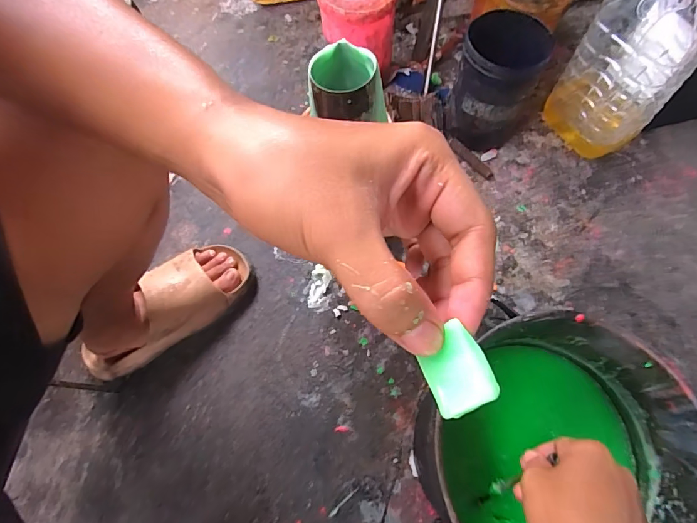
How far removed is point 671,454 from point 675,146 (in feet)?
2.000

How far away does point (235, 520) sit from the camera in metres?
0.540

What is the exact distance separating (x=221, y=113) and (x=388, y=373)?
1.610ft

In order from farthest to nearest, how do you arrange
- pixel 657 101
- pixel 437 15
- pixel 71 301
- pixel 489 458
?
pixel 437 15, pixel 657 101, pixel 489 458, pixel 71 301

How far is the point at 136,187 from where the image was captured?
1.067 ft

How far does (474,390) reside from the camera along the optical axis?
0.476ft

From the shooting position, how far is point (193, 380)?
0.627 metres

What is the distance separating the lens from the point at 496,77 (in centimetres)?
60.7

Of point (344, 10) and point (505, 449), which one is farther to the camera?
point (344, 10)

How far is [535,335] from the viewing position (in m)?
0.472

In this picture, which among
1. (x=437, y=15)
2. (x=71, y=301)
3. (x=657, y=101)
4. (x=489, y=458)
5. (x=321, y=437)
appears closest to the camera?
(x=71, y=301)

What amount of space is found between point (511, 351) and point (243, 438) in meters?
0.392

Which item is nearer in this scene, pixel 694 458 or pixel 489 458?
pixel 694 458

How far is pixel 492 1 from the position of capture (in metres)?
0.644

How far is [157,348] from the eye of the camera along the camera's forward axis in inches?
24.93

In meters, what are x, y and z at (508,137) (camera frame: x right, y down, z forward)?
(0.295, -0.226, 0.747)

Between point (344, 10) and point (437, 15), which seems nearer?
point (344, 10)

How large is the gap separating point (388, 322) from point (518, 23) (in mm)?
675

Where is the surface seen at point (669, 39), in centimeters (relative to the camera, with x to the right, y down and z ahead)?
(46.0, -31.6, 57.9)

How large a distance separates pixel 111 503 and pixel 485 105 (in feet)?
2.689

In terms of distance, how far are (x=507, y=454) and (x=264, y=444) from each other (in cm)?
32.6

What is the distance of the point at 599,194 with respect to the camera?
2.311 ft

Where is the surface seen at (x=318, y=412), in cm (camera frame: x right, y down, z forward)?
(-4.2, 21.7, 57.6)
